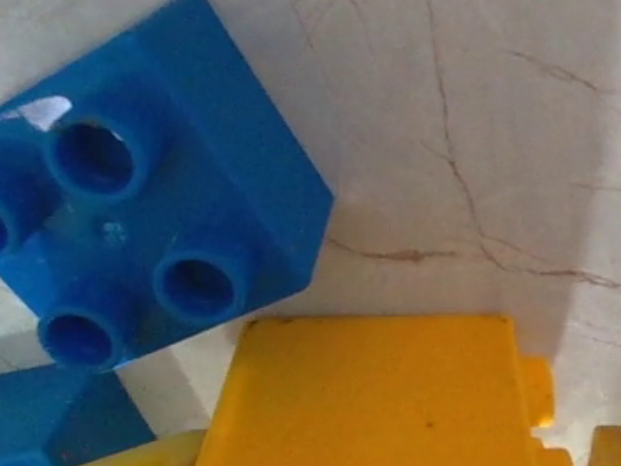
[request] if the fingers only open to 0.01 m, is the blue brick @ (143, 196) too wide for them?
Options: Yes | No
[reply] Yes
[request] Please say which way the blue brick @ (143, 196) must be moved horizontally for it to be centred in this photo.
Options: left | right
[reply] right
